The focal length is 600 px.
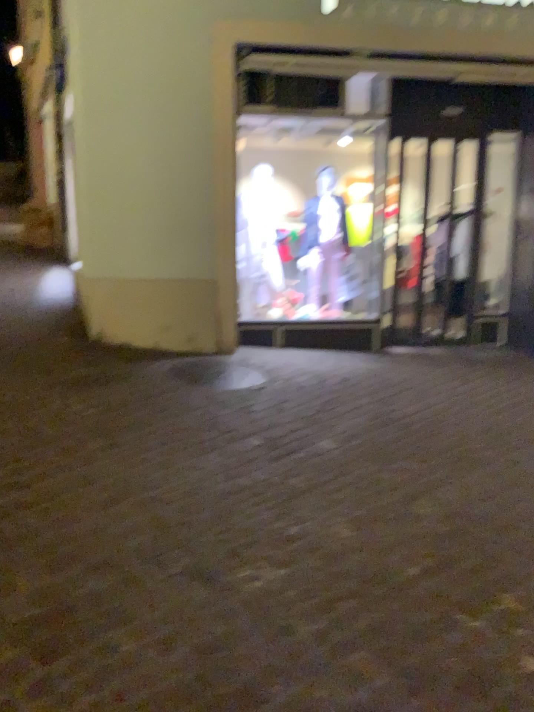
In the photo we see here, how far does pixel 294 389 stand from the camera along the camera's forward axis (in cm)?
422

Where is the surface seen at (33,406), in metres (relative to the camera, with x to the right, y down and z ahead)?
(-1.36, 0.34, 3.48)

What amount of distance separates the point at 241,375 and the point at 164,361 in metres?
0.67

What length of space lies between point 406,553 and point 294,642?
27.0 inches

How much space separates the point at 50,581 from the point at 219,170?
3.60 m

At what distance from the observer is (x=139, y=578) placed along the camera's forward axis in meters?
2.05

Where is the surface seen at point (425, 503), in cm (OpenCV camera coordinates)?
(73, 71, 270)

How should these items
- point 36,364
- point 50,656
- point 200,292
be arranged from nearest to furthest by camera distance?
point 50,656
point 36,364
point 200,292

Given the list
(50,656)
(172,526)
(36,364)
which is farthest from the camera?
(36,364)

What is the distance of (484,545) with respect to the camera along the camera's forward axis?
2414 mm

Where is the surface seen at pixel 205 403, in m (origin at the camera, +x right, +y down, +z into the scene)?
(-0.39, 0.35, 3.82)

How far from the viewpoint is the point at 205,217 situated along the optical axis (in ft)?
16.1

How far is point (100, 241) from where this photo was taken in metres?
4.81

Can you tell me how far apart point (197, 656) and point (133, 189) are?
3.84m

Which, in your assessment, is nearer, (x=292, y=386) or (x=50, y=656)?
(x=50, y=656)

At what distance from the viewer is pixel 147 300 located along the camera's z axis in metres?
4.91

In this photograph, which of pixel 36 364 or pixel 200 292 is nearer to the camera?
pixel 36 364

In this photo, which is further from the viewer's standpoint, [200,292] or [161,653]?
[200,292]

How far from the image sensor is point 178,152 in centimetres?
477

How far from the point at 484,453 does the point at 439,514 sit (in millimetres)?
820

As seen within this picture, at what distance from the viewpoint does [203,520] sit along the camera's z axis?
2.44 m

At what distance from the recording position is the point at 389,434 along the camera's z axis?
3.49 m

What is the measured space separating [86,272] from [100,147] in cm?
100
